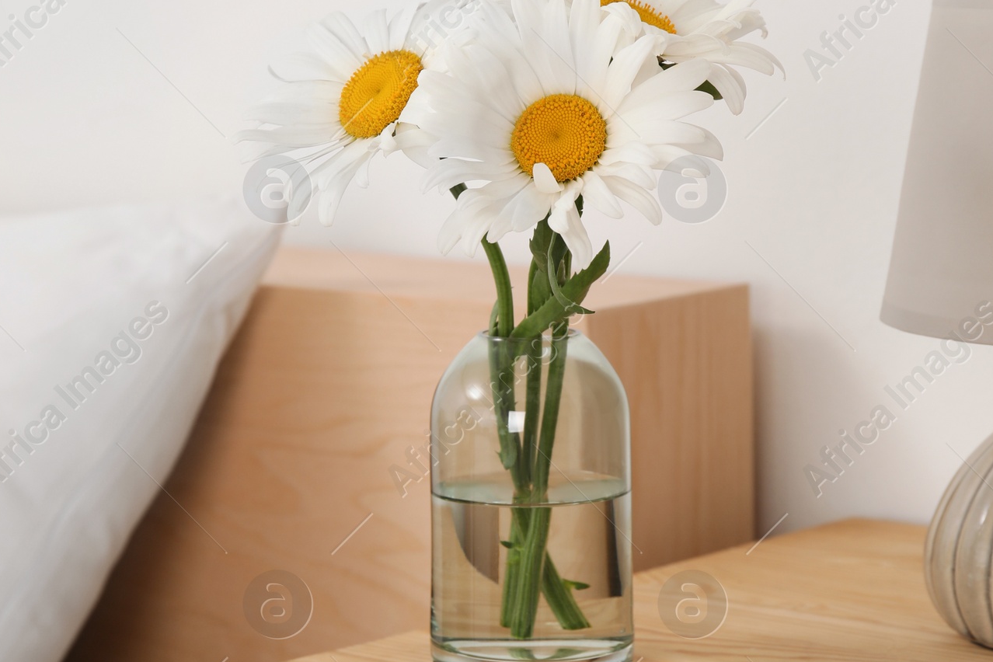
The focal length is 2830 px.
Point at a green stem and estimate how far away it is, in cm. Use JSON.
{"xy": [538, 422], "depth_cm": 101.5}
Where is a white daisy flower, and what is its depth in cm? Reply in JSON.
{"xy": [550, 118], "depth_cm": 97.5}
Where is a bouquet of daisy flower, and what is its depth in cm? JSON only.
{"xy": [520, 161], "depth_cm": 97.6}
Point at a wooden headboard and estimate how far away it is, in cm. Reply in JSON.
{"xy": [366, 498], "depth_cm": 129.8}
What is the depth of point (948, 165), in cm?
103.0
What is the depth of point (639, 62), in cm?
96.1
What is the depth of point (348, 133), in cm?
99.7
